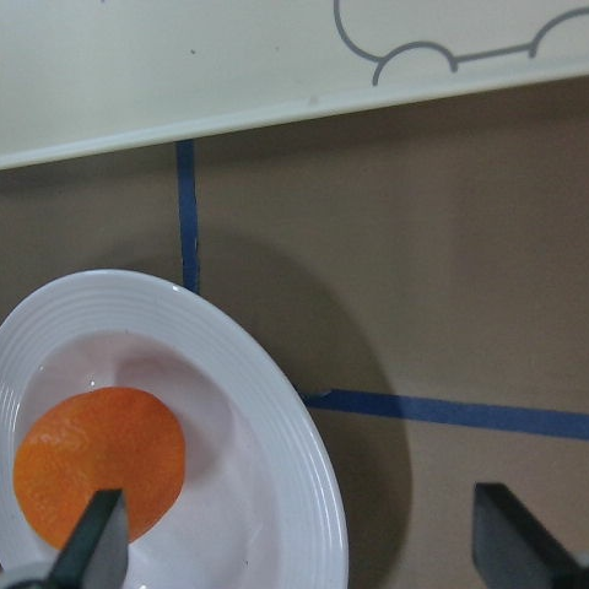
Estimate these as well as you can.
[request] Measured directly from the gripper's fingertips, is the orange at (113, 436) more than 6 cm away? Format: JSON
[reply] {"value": true}
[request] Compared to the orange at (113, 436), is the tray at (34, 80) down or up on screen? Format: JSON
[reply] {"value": "up"}
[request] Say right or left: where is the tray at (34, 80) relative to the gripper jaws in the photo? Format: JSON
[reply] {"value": "left"}
